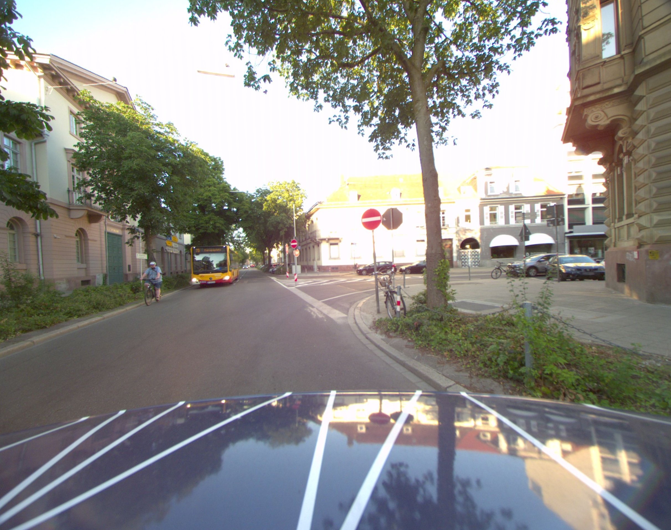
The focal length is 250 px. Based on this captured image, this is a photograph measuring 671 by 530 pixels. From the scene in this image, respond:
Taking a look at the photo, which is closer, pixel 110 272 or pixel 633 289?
pixel 633 289

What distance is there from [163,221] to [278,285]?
7740 millimetres

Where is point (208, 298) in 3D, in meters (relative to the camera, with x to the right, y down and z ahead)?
(-6.43, 1.68, 12.70)

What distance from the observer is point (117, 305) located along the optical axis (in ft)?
33.6

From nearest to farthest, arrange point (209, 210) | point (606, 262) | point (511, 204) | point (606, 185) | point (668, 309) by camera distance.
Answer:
1. point (668, 309)
2. point (606, 185)
3. point (606, 262)
4. point (209, 210)
5. point (511, 204)

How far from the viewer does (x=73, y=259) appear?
16.1 metres

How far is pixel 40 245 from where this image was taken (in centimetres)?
1422

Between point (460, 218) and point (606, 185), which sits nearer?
point (606, 185)

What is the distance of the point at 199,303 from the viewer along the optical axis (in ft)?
36.4

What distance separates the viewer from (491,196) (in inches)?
1210

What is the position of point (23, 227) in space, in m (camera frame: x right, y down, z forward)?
(-16.95, -2.02, 13.58)

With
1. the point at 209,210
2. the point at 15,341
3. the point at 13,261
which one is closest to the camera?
the point at 15,341

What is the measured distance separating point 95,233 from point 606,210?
28.6 m

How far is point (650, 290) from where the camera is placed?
18.1ft

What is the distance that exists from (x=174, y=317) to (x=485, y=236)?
1302 inches

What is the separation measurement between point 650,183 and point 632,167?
1.04 m

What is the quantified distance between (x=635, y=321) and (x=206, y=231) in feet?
115

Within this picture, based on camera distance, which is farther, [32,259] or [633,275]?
[32,259]

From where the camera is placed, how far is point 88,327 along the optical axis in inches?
290

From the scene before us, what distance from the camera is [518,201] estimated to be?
30517 mm

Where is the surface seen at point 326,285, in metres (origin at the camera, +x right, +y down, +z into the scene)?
(-0.65, 1.39, 17.46)

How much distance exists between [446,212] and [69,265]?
34813mm

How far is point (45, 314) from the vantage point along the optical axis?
24.8ft
